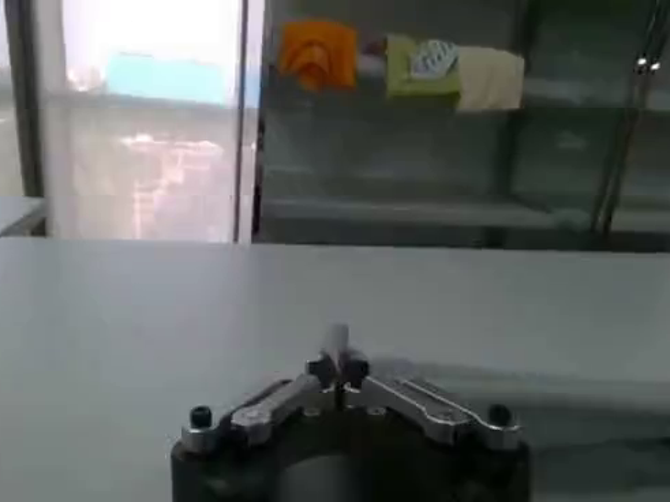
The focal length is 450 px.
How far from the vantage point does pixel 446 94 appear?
3.779 ft

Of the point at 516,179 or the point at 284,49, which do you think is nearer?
the point at 284,49

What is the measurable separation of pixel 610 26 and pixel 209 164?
4.410ft

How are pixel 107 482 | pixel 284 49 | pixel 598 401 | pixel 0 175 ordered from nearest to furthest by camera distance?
pixel 107 482
pixel 598 401
pixel 284 49
pixel 0 175

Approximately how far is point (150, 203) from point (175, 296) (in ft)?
4.419

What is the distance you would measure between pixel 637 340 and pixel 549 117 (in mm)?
1343

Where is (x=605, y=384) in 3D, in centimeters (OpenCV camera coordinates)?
(20.2, 10.0, 34.7)

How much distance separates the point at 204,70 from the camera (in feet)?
5.031

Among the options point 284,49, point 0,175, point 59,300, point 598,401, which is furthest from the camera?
point 0,175

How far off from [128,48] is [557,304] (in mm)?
1527

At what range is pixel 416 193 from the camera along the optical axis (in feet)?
4.665

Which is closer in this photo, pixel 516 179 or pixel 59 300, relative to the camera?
pixel 59 300

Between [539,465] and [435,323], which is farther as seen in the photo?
[435,323]

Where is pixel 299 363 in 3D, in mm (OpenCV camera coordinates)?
(-27, 83, 329)

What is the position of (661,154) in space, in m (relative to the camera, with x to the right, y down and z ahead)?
(1.304, -0.386, 1.879)

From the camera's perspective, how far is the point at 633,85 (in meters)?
1.193

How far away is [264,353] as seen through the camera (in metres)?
0.334

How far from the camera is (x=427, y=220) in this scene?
1.249 m

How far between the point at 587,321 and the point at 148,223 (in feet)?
4.991

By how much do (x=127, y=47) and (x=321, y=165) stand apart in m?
0.759

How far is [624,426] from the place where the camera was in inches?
11.06

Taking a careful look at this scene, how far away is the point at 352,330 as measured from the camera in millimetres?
387

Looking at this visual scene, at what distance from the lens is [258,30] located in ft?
4.764
